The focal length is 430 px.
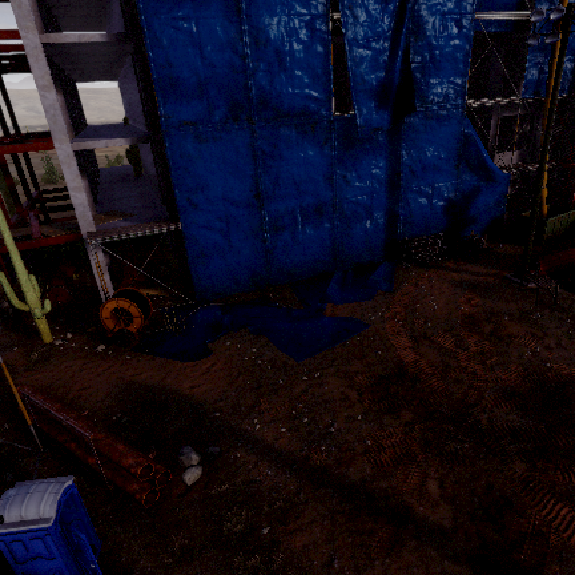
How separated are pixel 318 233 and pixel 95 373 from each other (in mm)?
12618

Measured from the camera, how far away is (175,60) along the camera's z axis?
58.6 feet

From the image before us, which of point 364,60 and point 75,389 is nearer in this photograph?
point 75,389

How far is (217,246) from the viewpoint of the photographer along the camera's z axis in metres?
21.1

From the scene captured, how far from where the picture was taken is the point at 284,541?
9343mm

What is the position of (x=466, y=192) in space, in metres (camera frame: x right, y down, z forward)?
(10.72, -5.60, 25.34)

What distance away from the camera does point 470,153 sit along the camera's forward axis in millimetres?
24339

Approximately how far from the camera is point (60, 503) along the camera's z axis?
8.29m

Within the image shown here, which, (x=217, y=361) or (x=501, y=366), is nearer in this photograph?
(x=501, y=366)

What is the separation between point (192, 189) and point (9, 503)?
14.5m

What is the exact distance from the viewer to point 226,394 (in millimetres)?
14578

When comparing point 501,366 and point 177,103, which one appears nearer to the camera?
point 501,366

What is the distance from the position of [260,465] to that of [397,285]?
1306 centimetres

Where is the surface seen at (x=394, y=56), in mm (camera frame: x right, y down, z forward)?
(5119, -10841, 20637)

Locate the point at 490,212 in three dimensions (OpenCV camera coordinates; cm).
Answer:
(1272, -463, 2640)

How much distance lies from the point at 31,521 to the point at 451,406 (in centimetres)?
1125

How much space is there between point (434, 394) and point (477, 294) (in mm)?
8127

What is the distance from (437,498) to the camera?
10114mm

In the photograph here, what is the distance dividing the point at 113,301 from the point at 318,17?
49.2 ft

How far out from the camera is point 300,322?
18.7 metres

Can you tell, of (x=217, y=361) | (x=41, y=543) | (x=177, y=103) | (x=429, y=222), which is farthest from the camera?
(x=429, y=222)

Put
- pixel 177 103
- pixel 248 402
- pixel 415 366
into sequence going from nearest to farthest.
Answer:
pixel 248 402 < pixel 415 366 < pixel 177 103

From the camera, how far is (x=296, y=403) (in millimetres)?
13825
